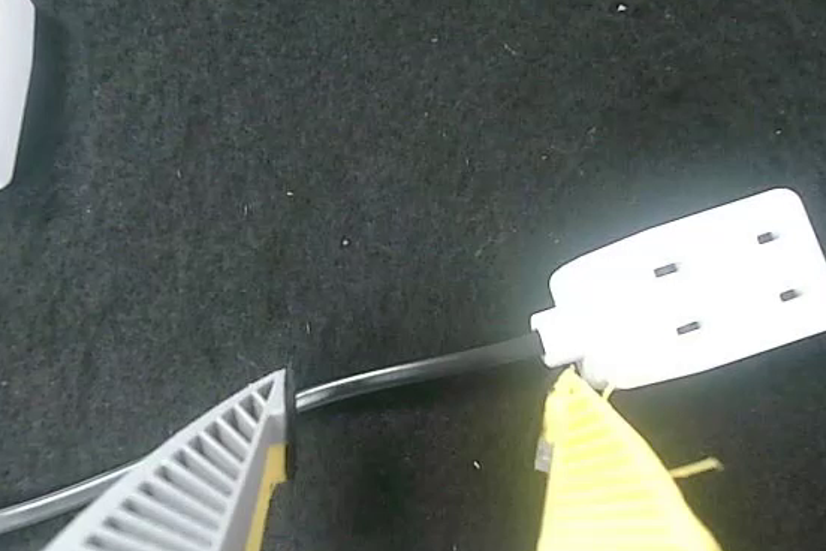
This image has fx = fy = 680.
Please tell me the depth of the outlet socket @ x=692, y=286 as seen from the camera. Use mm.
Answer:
135 millimeters
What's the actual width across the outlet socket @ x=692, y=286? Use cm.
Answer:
3.0 centimeters
